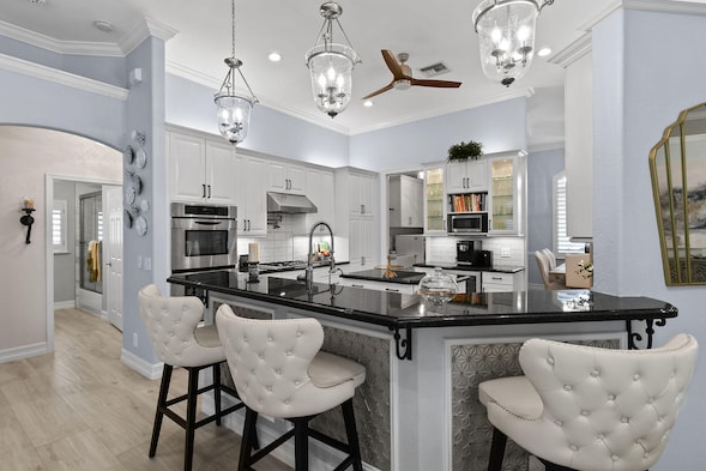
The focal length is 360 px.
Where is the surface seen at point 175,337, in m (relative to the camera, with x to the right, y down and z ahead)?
(-0.99, 0.57, 1.98)

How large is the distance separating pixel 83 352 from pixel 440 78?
218 inches

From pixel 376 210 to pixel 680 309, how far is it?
4.73m

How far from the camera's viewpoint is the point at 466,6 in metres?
3.20

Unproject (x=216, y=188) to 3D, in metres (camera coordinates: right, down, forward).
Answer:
(-1.60, -0.54, 4.15)

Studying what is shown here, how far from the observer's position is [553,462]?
1193 mm

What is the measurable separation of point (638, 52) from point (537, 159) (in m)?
5.97

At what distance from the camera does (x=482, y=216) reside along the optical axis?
5.16 meters

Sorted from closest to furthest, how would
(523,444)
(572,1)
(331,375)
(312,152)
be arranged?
1. (523,444)
2. (331,375)
3. (572,1)
4. (312,152)

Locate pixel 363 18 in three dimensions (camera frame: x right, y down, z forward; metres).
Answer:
(0.09, -2.01, 3.36)

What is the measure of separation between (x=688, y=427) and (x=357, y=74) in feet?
14.0

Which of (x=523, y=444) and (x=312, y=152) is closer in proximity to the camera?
(x=523, y=444)

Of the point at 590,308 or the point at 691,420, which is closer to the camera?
the point at 590,308

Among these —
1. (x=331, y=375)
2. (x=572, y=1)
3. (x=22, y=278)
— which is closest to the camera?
(x=331, y=375)

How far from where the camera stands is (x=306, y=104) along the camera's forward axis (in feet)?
18.3

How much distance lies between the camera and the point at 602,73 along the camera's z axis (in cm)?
203

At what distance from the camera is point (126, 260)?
12.5 ft

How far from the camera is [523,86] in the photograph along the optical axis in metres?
4.90

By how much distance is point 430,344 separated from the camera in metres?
1.62

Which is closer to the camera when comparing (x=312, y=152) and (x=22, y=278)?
(x=22, y=278)

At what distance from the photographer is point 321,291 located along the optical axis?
6.71 feet

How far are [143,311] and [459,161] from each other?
14.8ft

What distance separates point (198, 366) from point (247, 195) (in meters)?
2.87
